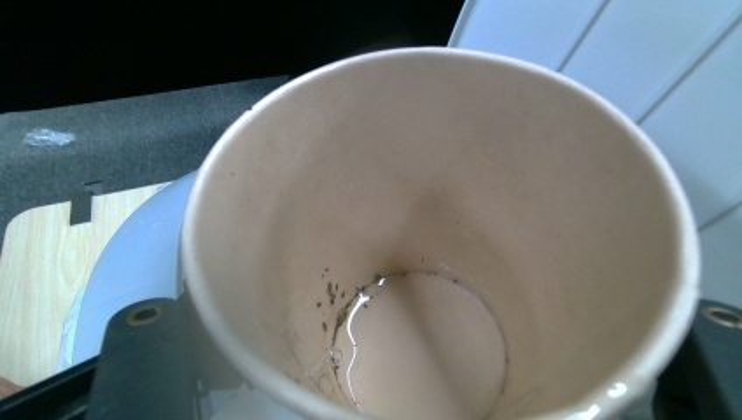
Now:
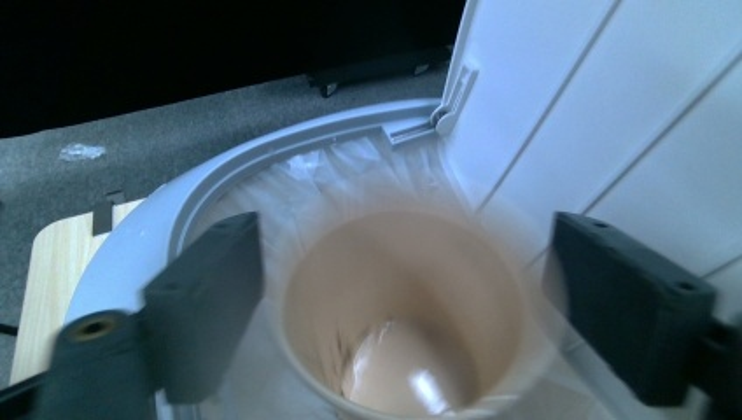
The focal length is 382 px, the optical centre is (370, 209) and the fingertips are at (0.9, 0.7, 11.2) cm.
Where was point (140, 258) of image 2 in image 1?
[153, 246]
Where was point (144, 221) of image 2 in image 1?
[157, 213]
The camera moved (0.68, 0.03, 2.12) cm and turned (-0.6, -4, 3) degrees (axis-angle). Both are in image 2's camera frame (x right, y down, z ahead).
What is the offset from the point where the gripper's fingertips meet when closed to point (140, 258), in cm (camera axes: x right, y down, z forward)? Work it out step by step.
Match in image 1: (153, 246)
Lens distortion: small
Without the rotation = (153, 246) rotated by (0.6, 4, -3) degrees = (189, 251)
Parallax in x = 189 − 140 = 49 px
Pixels from centre = 189 − 370 = -181 px
Depth = (focal length × move right − pixels from centre × move ahead) / parallax = (382 × 0.68 − (-181) × 2.12) / 49 = (259.76 − (-383.72)) / 49 = 643.48 / 49 = 13.1 cm
Right of the camera = (x − centre x) × depth / focal length = (140 − 370) × 13.1 / 382 = -7.9 cm
Down from the camera = (y − centre y) × depth / focal length = (258 − 209) × 13.1 / 382 = 1.7 cm
From the fingertips = (right, down, depth) − fingertips = (-7.9, 1.7, 13.1) − (0.9, 0.7, 11.2) = (-8.8, 1.0, 1.9) cm
Between the fingers? no
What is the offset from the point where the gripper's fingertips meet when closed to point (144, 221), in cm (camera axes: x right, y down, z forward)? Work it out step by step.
Match in image 1: (157, 213)
Lens distortion: small
Without the rotation = (157, 213) rotated by (0.6, 4, -3) degrees = (191, 219)
Parallax in x = 191 − 144 = 47 px
Pixels from centre = 191 − 370 = -179 px
Depth = (focal length × move right − pixels from centre × move ahead) / parallax = (382 × 0.68 − (-179) × 2.12) / 47 = (259.76 − (-379.48)) / 47 = 639.24 / 47 = 13.6 cm
Right of the camera = (x − centre x) × depth / focal length = (144 − 370) × 13.6 / 382 = -8.0 cm
Down from the camera = (y − centre y) × depth / focal length = (221 − 209) × 13.6 / 382 = 0.4 cm
From the fingertips = (right, down, depth) − fingertips = (-8.0, 0.4, 13.6) − (0.9, 0.7, 11.2) = (-8.9, -0.3, 2.4) cm
Between the fingers? no
